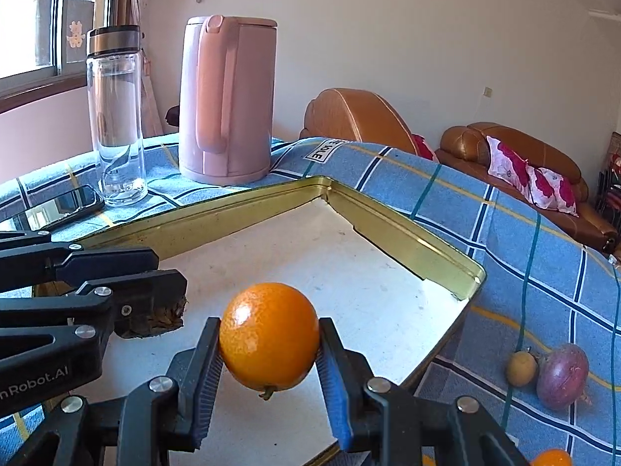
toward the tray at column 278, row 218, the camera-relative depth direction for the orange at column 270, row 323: farther
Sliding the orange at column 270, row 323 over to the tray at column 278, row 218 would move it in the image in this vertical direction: up.
